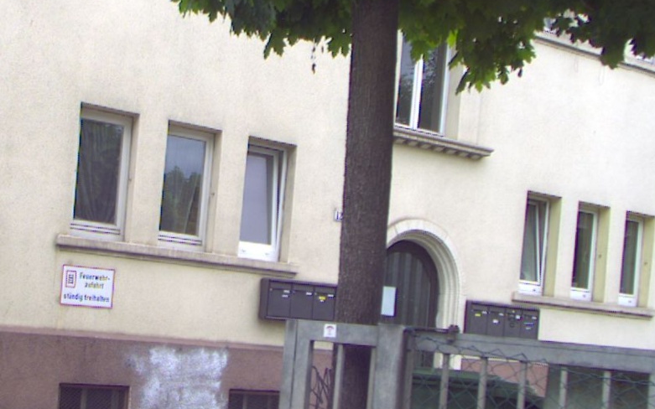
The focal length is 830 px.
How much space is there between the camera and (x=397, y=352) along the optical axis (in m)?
3.17

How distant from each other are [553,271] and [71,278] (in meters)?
6.04

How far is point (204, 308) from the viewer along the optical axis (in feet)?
25.3

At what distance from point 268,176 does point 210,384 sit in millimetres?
2271

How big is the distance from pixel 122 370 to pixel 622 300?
6950 millimetres

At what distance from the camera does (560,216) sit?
416 inches

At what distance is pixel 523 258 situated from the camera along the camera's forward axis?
10178 mm

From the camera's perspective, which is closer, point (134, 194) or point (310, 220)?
point (134, 194)

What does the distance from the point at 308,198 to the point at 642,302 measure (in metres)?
5.34

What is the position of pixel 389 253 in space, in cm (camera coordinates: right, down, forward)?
(26, 21, 366)

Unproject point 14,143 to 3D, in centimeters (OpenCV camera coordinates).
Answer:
(-264, -52, 677)

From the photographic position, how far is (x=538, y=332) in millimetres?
10004

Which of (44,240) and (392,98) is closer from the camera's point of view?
(392,98)

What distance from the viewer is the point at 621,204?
11.1m

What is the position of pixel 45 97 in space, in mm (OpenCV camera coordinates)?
(-2422, -904, 6976)

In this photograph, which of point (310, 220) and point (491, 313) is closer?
point (310, 220)

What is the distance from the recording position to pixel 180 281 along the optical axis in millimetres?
7608

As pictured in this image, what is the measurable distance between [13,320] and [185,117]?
7.86 ft

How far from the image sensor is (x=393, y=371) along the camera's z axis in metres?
3.16

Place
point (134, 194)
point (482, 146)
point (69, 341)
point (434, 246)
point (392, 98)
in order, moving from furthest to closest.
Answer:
point (482, 146)
point (434, 246)
point (134, 194)
point (69, 341)
point (392, 98)

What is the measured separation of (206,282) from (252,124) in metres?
1.54

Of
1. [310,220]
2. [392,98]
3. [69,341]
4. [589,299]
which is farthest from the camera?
[589,299]

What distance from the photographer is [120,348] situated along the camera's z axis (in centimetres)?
710
